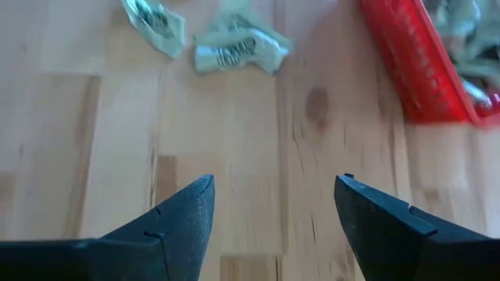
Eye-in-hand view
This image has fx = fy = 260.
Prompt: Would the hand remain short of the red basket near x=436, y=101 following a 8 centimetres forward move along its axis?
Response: no

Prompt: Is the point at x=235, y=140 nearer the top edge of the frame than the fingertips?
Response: Yes.

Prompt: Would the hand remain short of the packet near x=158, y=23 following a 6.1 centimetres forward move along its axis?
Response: yes

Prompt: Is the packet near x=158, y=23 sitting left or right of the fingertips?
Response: The packet near x=158, y=23? left.

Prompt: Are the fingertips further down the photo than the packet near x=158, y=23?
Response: Yes.

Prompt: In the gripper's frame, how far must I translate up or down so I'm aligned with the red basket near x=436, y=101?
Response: You'd move 2.5 centimetres up.

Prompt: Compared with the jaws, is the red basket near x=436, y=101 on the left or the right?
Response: I'm going with right.

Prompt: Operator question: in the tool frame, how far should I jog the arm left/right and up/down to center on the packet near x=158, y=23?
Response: The gripper should go 8.0 centimetres left and 7.2 centimetres up.

